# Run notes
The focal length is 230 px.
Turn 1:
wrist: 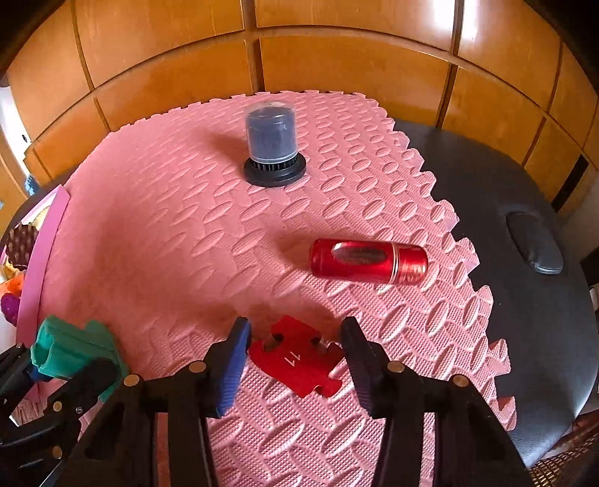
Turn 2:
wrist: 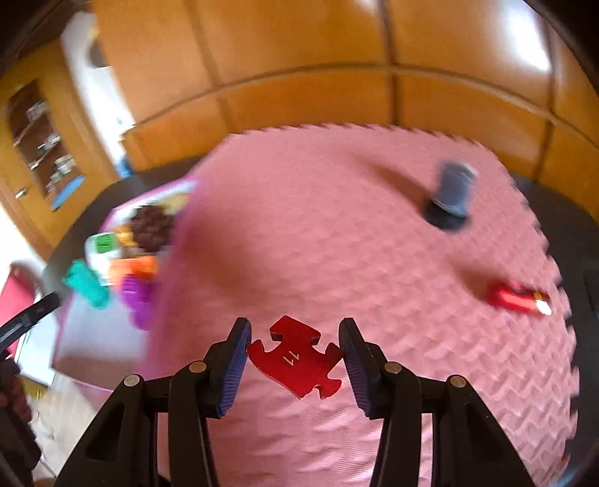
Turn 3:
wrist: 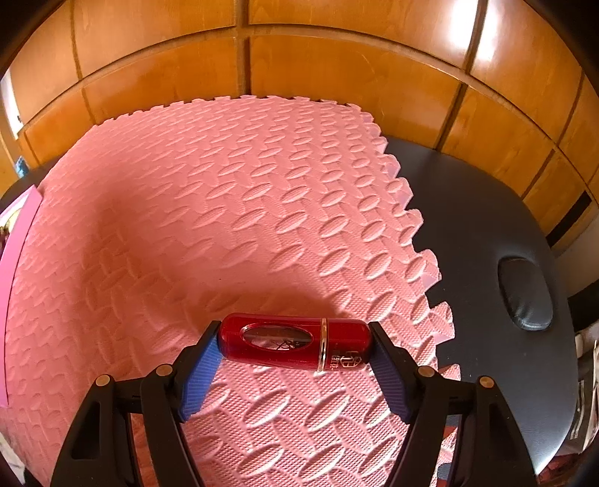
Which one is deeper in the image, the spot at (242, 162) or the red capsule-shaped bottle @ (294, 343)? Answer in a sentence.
As for the red capsule-shaped bottle @ (294, 343) and the spot at (242, 162), the farther away is the spot at (242, 162).

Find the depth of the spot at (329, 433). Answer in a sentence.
The distance from the camera to the spot at (329, 433) is 96 mm.

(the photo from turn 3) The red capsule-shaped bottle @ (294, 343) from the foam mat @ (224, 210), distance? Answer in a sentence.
Going straight from the red capsule-shaped bottle @ (294, 343) to the foam mat @ (224, 210) covers 119 mm.

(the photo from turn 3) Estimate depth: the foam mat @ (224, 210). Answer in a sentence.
In camera coordinates, the foam mat @ (224, 210) has a depth of 171 mm.

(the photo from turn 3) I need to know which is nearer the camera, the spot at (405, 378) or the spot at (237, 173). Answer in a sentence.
Between the spot at (237, 173) and the spot at (405, 378), the nearer to the camera turns out to be the spot at (405, 378).

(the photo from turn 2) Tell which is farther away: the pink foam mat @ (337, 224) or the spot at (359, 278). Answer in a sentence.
Between the spot at (359, 278) and the pink foam mat @ (337, 224), the one that lies farther from the camera is the pink foam mat @ (337, 224).

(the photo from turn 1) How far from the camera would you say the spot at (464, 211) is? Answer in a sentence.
From the lens, the spot at (464, 211) is about 181 mm away.

